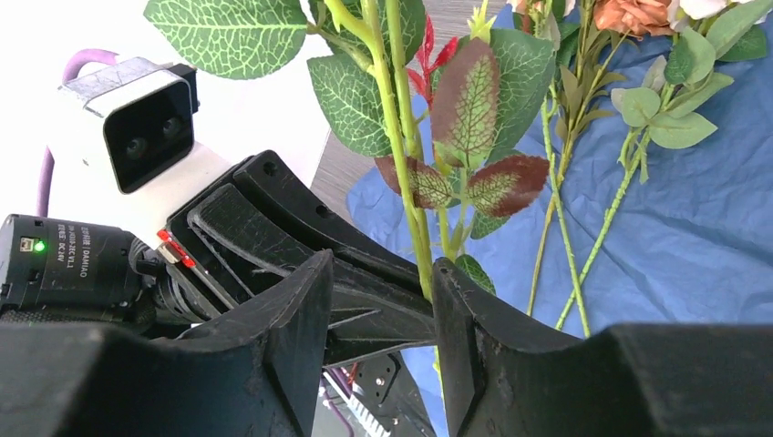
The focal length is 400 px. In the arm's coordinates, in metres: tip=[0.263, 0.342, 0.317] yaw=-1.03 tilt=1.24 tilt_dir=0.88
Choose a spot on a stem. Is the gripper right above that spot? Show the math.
Stem: pixel (374, 40)
Spot straight below the gripper: (612, 290)
Offset right in the image ≈ 0.034 m (measured in the arm's xy plane; from this camera angle, the point appears left of the landing spot)
Offset up in the image ≈ 0.057 m
Image right, in the arm's axes = (cos(yaw), sin(yaw)) = (cos(-1.03), sin(-1.03)) = (0.515, -0.857)
Image up, in the arm's axes = (-sin(yaw), cos(yaw)) = (0.857, 0.515)
Move = offset right · image right + offset up · image up = 0.034 · (0.515, -0.857) + 0.057 · (0.857, 0.515) = (0.066, 0.000) m
New position = tip + move = (0.263, 0.342) + (0.066, 0.000) = (0.329, 0.342) m
Length of the move = √(0.066² + 0.000²) = 0.066 m
Lined up (within 0.02 m)? 0.066 ≥ 0.02, so no
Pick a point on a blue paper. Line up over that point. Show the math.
Blue paper: pixel (683, 266)
Spot straight below the gripper: (612, 290)
Offset right in the image ≈ 0.056 m
Offset up in the image ≈ 0.018 m
Image right, in the arm's axes = (cos(yaw), sin(yaw)) = (cos(-1.03), sin(-1.03)) = (0.515, -0.857)
Image up, in the arm's axes = (-sin(yaw), cos(yaw)) = (0.857, 0.515)
Move = offset right · image right + offset up · image up = 0.056 · (0.515, -0.857) + 0.018 · (0.857, 0.515) = (0.044, -0.039) m
New position = tip + move = (0.263, 0.342) + (0.044, -0.039) = (0.307, 0.303) m
Length of the move = √(0.044² + (-0.039)²) = 0.059 m
Already lined up (within 0.02 m)? 0.059 ≥ 0.02, so no
